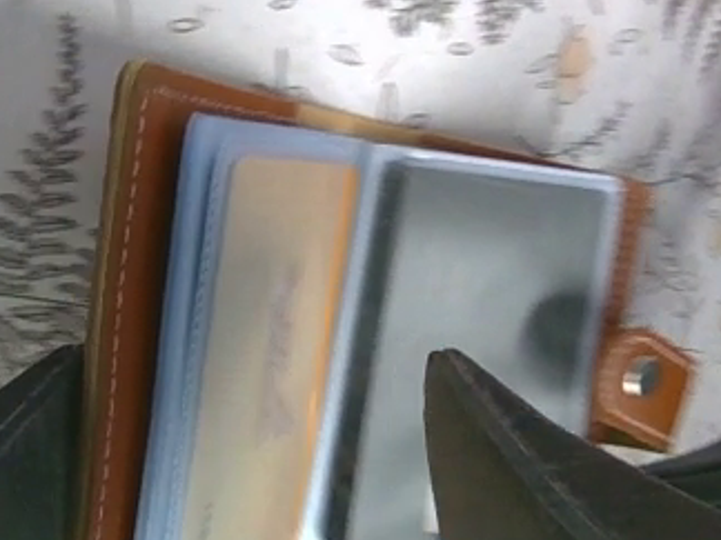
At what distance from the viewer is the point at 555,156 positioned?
0.246 metres

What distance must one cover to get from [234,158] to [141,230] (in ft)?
0.060

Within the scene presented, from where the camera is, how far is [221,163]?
13.1 cm

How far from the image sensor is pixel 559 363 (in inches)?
8.33

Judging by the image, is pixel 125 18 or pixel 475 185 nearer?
pixel 125 18

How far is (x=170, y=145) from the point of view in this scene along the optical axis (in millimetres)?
127

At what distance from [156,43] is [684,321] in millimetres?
217

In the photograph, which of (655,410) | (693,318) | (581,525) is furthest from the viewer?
(693,318)

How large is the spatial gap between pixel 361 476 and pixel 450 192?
0.062 metres

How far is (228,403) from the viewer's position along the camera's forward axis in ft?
0.486

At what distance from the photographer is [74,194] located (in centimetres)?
16.1

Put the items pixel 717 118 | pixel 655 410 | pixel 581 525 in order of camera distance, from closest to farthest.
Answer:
pixel 581 525 → pixel 655 410 → pixel 717 118

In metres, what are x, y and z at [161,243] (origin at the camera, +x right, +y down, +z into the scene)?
(-0.027, -0.004, 0.128)

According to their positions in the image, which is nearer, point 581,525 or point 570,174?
point 581,525

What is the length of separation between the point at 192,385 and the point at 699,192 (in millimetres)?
211

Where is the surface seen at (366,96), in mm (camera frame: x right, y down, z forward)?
(1, -36, 198)

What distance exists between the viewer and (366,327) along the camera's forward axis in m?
0.196

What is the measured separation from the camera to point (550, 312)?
209 mm

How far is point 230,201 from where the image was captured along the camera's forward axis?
136 millimetres

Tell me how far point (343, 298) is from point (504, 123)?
6.7 cm

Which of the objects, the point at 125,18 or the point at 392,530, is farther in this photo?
the point at 392,530

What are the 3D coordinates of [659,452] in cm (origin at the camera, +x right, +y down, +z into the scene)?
(6.7, 4.1, 22.5)

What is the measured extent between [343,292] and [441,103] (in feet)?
0.171
